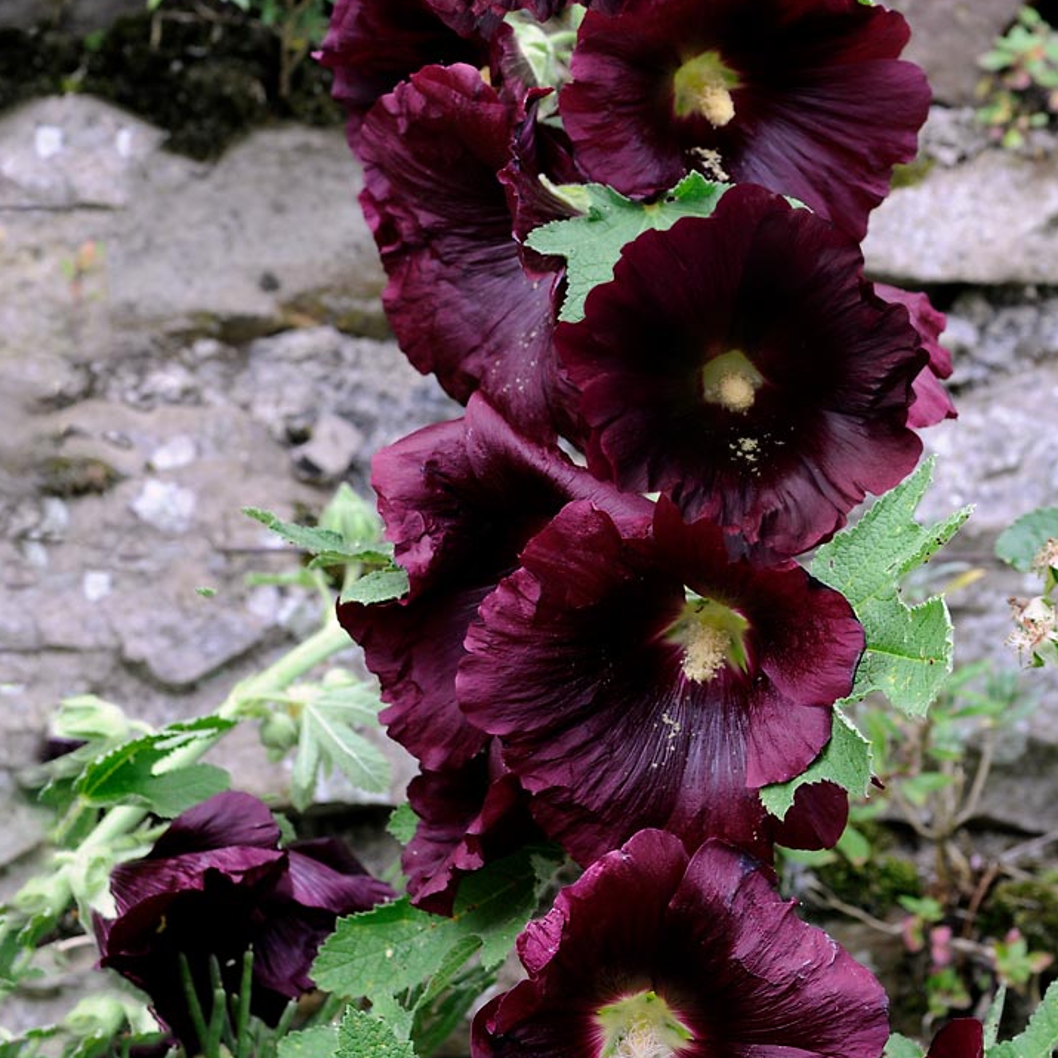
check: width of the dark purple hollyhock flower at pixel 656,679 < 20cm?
yep

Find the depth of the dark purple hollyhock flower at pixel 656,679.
Estimated at 56.0cm.

